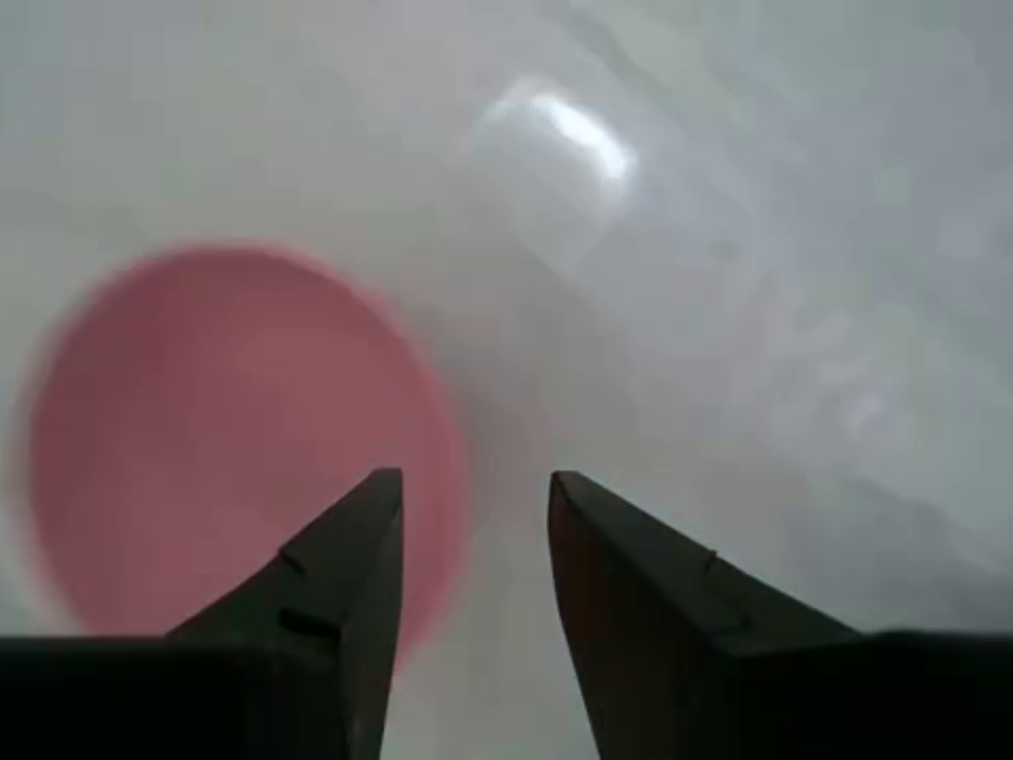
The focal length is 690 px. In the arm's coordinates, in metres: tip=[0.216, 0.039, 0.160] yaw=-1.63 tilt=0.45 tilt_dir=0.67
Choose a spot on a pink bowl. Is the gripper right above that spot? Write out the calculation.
Pink bowl: pixel (235, 389)
Spot straight below the gripper: (566, 421)
Gap right in the picture ≈ -0.124 m
Gap up in the picture ≈ 0.011 m
Picture right, in the arm's axes = (cos(yaw), sin(yaw)) = (cos(-1.63), sin(-1.63)) = (-0.059, -0.998)
Picture up, in the arm's axes = (-sin(yaw), cos(yaw)) = (0.998, -0.059)
Move = gap right * picture right + gap up * picture up = -0.124 * (-0.059, -0.998) + 0.011 * (0.998, -0.059) = (0.018, 0.123) m
Goal = tip + move = (0.216, 0.039) + (0.018, 0.123) = (0.234, 0.162) m
Distance to move = sqrt(0.018^2 + 0.123^2) = 0.124 m
Lined up (within 0.02 m)? 0.124 >= 0.02, so no
